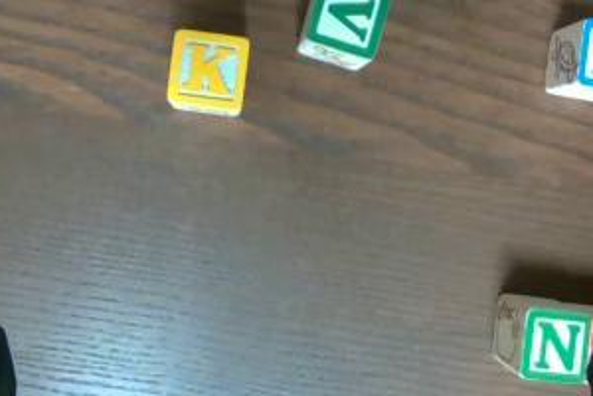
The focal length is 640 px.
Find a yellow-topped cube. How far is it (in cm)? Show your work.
Position in the image: (210, 54)
Opposite edges: (170, 67), (247, 78)
Size in the image = sqrt((247 - 170)**2 + (78 - 67)**2) = 78 px
Physical size ~ 3.1 cm
Depth = focal length * physical size / size in the image = 640 * 3.1 / 78 = 25.4 cm
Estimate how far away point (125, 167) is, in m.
0.28
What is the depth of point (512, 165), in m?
0.30
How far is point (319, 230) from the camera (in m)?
0.29
